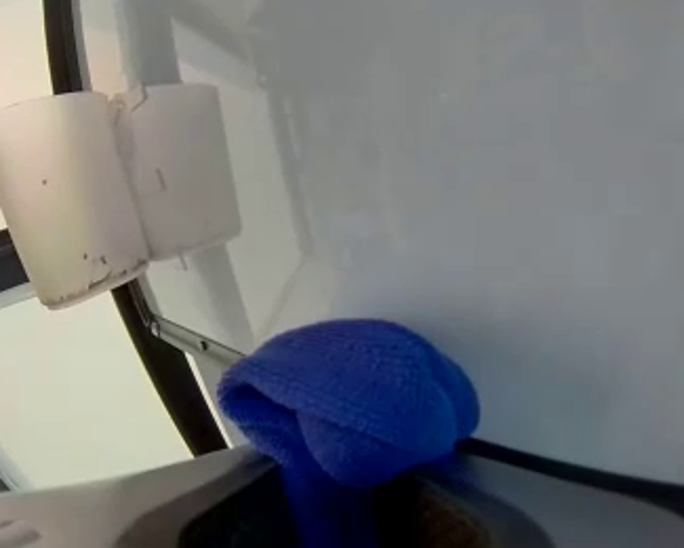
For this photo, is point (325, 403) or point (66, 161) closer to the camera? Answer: Point (325, 403).
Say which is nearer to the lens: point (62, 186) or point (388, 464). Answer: Point (388, 464).
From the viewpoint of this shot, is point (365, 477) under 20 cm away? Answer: Yes.
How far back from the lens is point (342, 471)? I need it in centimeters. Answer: 7.9 cm.
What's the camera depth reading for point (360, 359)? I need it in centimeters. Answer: 8.6 cm.
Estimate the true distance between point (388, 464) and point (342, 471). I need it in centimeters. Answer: 1.3 cm.
